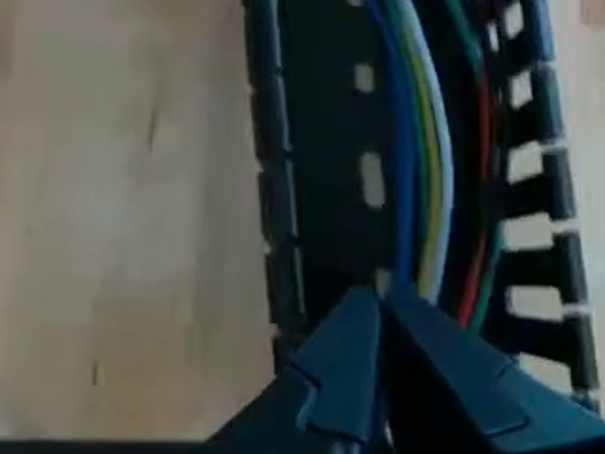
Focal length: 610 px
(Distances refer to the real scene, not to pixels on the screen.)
Query: For the log: distance between point (87, 139) and point (320, 265)? Tell me briefly.
Result: About 6.3 cm, straight-line.
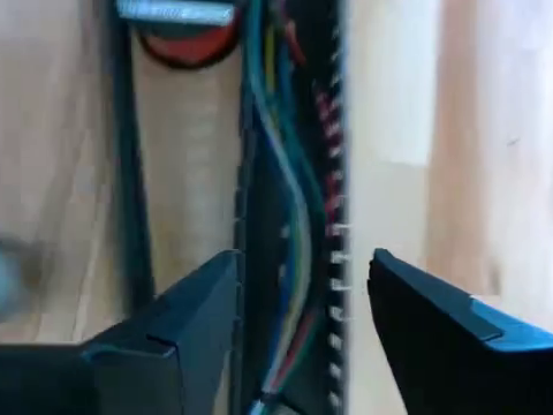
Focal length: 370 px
Query: For the log: distance between point (539, 308) and point (515, 62)? Tell me briefly.
Result: About 15.0 cm, straight-line.
